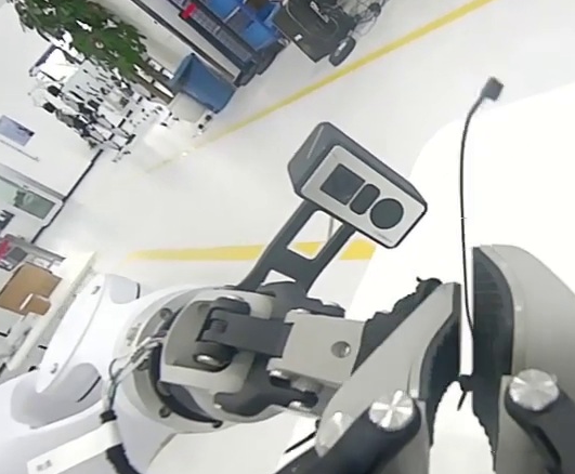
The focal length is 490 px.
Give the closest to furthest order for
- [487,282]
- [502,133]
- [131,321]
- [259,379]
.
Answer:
[487,282] < [259,379] < [131,321] < [502,133]

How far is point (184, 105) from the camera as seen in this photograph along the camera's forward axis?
589.5 cm

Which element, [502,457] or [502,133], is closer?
[502,457]

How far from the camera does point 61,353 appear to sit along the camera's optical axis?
0.321m

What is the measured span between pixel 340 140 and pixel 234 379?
11.9 centimetres

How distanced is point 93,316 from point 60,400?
1.96 inches

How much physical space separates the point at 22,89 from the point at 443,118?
19.140 feet

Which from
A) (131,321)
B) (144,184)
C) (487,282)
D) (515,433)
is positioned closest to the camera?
(515,433)

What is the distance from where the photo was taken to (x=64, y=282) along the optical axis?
2855 mm

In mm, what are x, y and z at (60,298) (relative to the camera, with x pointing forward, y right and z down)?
(2700, -949, 301)

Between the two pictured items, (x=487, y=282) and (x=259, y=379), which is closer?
(x=487, y=282)

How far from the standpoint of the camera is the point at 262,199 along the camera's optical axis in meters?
3.350

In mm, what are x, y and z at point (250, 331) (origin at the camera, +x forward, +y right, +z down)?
(173, -10, 32)

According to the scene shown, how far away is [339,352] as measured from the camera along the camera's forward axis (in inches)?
6.13

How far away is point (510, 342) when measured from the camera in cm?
9.1

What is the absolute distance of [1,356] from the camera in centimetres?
287.0

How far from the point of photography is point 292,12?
3845 millimetres

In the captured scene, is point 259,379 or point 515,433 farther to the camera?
point 259,379

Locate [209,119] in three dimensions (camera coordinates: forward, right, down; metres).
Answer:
(5.754, -0.685, -1.199)

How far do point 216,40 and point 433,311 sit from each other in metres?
5.485

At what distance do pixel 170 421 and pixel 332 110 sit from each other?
10.383 feet

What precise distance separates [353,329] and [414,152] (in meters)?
2.115

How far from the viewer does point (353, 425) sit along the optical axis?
0.084 metres
